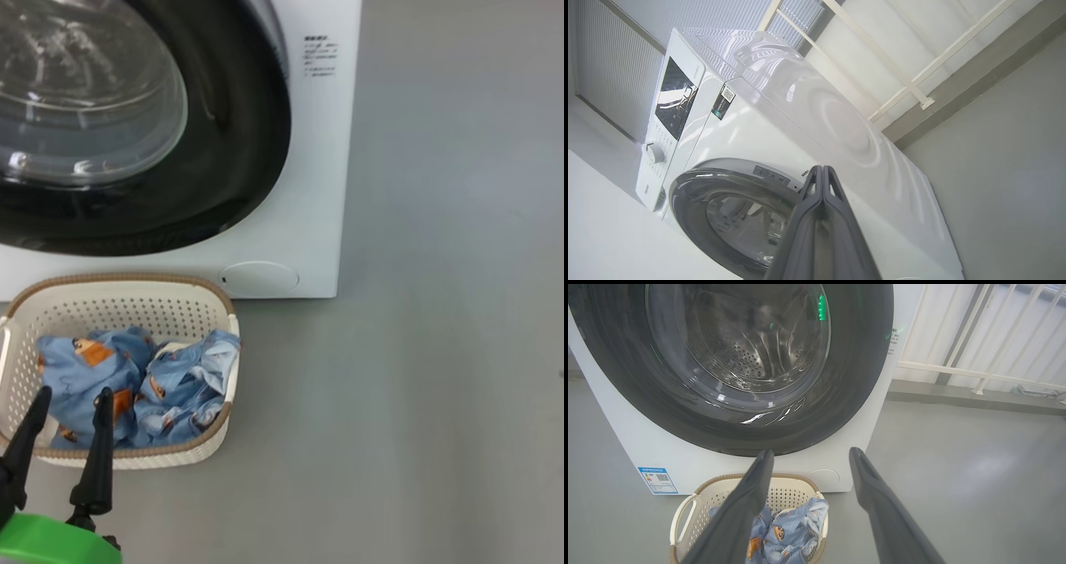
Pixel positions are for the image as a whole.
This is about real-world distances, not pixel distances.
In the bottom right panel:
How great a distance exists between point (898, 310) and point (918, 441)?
0.75 metres

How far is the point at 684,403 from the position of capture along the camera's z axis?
35.2 centimetres

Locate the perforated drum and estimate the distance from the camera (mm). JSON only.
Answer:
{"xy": [739, 358], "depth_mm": 386}

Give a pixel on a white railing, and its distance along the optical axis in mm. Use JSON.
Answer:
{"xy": [976, 375], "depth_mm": 1300}

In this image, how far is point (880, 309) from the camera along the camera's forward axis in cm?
27.4

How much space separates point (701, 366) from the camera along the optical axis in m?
0.36

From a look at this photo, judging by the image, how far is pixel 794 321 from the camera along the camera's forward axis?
346mm

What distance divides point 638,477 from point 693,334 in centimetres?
50.6

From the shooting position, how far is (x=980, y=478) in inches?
29.61

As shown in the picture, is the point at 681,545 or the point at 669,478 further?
the point at 669,478

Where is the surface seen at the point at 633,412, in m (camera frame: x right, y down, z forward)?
(-0.358, -0.017, 0.363)

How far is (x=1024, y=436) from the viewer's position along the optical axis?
1071 mm

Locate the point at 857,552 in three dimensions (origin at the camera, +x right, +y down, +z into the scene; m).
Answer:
(0.103, 0.331, 0.477)

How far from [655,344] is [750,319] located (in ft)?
0.54

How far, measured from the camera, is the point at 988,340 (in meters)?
1.17

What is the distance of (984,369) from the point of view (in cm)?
128.0

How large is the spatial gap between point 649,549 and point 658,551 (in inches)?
0.85

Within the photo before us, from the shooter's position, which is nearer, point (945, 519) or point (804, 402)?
point (804, 402)

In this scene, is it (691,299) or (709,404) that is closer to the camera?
(691,299)
